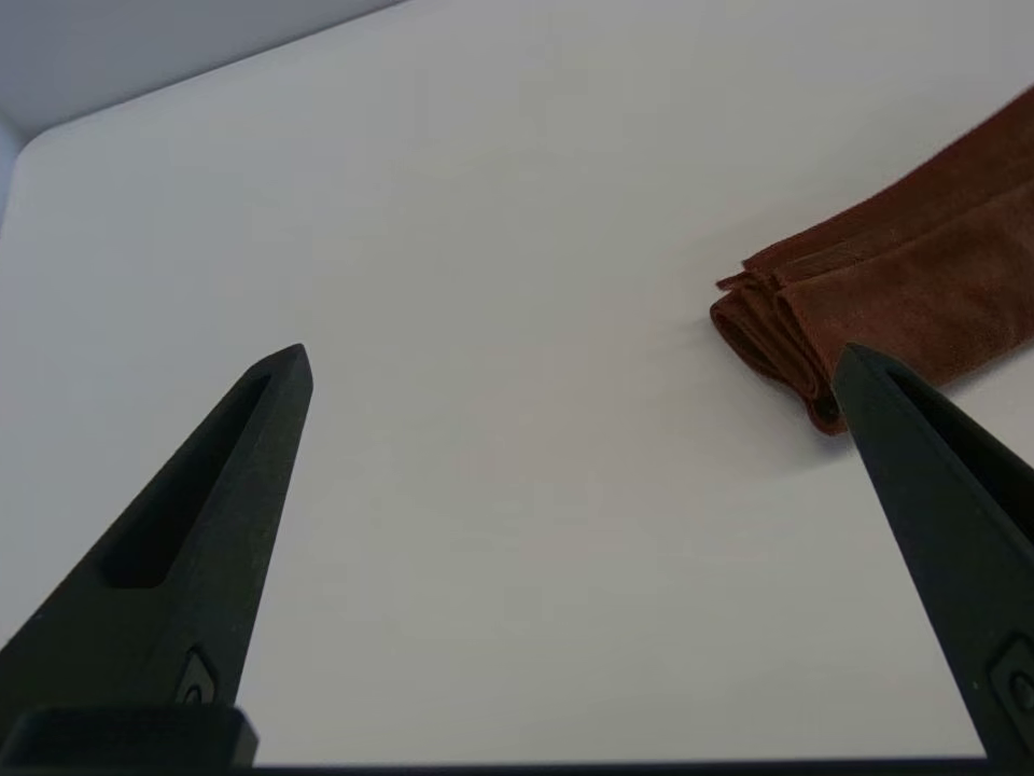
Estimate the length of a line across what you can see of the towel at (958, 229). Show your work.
True size ≈ 8.7 cm
Opposite edges: (920, 166), (1027, 343)
Size in the image = √((1027 - 920)² + (343 - 166)²) = 207 px
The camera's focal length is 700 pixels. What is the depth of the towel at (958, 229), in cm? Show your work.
Distance from the camera = focal length · true size / size in the image = 700 · 8.7 / 207 = 29.4 cm
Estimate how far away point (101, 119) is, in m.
0.52
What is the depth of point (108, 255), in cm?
44.5
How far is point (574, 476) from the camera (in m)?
0.31
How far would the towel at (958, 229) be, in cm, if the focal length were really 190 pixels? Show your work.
Distance from the camera = focal length · true size / size in the image = 190 · 8.7 / 207 = 8.0 cm
